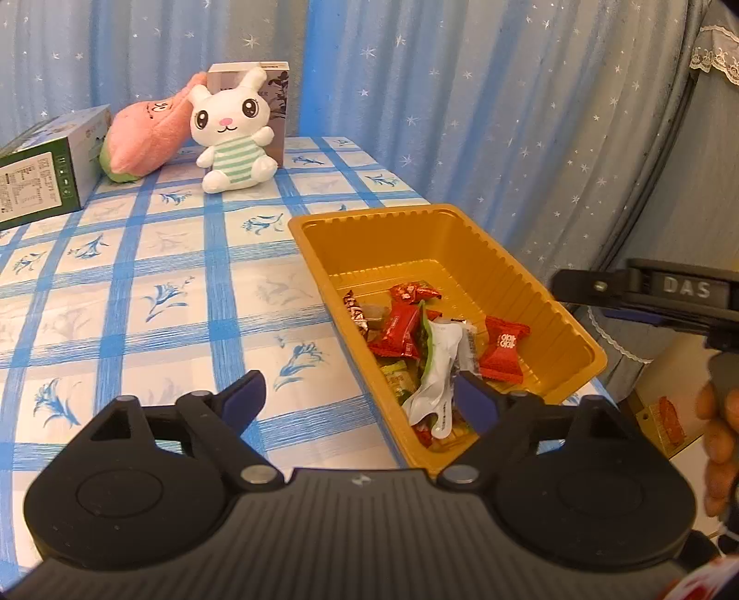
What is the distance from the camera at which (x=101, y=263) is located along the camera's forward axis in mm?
328

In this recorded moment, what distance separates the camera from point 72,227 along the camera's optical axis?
36.8 centimetres

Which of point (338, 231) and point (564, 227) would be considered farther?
point (564, 227)

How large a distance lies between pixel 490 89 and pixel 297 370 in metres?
0.789

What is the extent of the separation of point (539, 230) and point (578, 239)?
155 mm

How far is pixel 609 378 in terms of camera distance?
3.248ft

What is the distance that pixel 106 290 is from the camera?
303mm

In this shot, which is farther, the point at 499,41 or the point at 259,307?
the point at 499,41

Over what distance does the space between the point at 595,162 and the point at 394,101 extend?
2.282 ft

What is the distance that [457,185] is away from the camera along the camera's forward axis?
0.870 metres

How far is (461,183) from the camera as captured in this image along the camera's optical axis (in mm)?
875

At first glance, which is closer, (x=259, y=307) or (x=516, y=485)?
(x=516, y=485)

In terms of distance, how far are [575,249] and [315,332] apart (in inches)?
43.65

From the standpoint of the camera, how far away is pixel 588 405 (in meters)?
0.079

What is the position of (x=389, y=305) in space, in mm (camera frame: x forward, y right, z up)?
(358, 30, -14)

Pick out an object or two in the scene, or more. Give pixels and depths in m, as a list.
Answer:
- rabbit (233, 134): 0.432 m
- tray (467, 240): 0.387 m
- curtain (462, 93): 0.678 m
- pink plush (143, 134): 0.429 m
- yellow-green sweet (400, 376): 0.276 m
- white pouch (439, 365): 0.260 m

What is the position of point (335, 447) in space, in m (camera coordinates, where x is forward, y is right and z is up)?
(0.236, -0.019, -0.114)

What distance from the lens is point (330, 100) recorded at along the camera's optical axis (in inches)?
28.14
